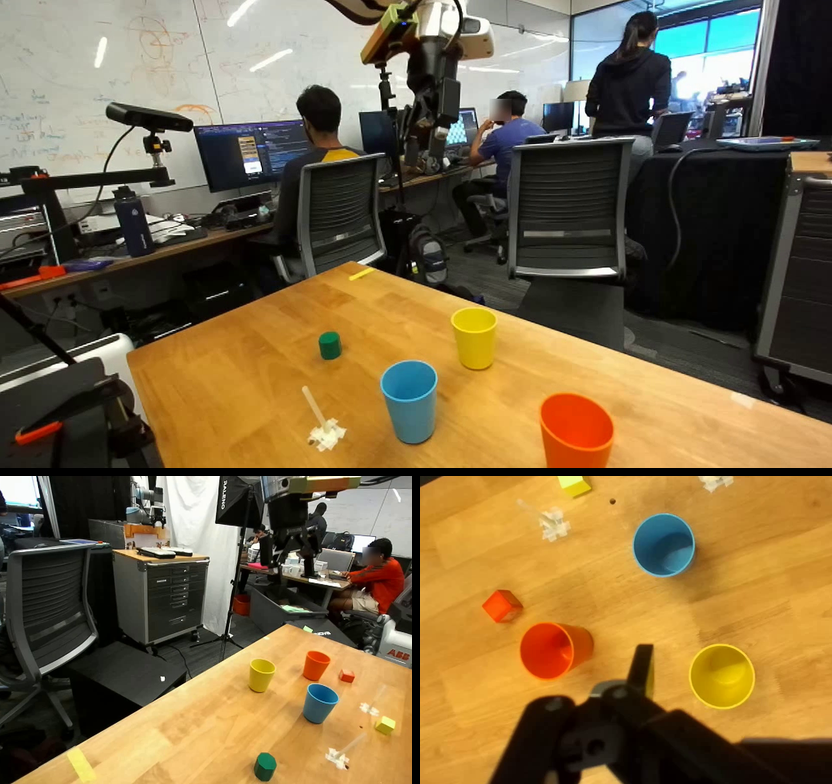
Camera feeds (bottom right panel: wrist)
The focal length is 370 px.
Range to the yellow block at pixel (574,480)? 51.9cm or so.
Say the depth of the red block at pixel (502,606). 54.3cm from the camera.
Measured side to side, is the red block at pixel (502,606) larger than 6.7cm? No.
